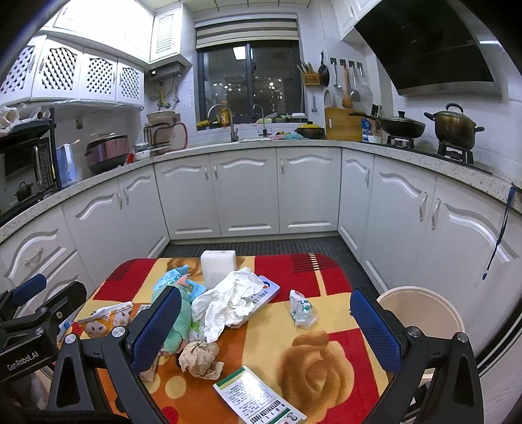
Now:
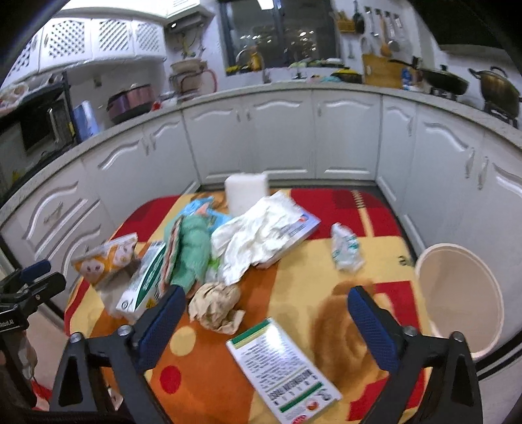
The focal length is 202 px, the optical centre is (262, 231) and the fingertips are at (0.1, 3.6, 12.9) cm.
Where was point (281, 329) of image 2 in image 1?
[253, 374]
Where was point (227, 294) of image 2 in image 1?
[209, 349]
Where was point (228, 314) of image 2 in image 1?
[211, 365]
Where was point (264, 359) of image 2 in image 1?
[243, 395]
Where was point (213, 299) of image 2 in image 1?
[199, 354]
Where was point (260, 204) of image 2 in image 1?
[230, 278]
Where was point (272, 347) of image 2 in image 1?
[248, 386]
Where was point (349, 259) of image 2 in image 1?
[303, 318]
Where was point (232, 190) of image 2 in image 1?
[206, 265]
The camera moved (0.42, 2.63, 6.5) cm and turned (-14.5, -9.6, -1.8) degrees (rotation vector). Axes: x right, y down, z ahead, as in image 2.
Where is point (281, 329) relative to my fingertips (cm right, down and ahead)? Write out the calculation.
In image 1: (253, 374)
Lens distortion: too large to triangulate
Depth ≈ 16.5 cm
Right of the camera ≈ 1.7 cm
Down from the camera ≈ 8.8 cm
From the fingertips = (right, down, depth) − fingertips = (1.7, 8.8, 16.5) − (0.1, 3.6, 12.9) = (1.6, 5.2, 3.6) cm
Between the fingers? no
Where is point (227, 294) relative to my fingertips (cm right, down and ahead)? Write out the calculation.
In image 1: (209, 349)
Lens distortion: too large to triangulate
Depth ≈ 19.8 cm
Right of the camera ≈ -3.6 cm
Down from the camera ≈ 6.4 cm
From the fingertips = (right, down, depth) − fingertips = (-3.6, 6.4, 19.8) − (0.1, 3.6, 12.9) = (-3.7, 2.8, 6.9) cm
Between the fingers? no
